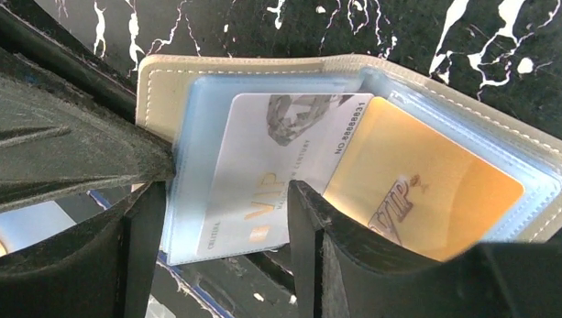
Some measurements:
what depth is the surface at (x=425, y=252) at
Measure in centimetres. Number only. 15.5
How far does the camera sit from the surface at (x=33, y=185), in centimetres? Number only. 12.5
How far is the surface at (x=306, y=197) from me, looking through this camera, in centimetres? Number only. 12.1
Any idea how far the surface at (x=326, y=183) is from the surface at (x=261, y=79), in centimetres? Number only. 6.5
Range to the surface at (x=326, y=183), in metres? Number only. 0.172
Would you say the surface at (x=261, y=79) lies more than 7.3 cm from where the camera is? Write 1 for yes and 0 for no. 1
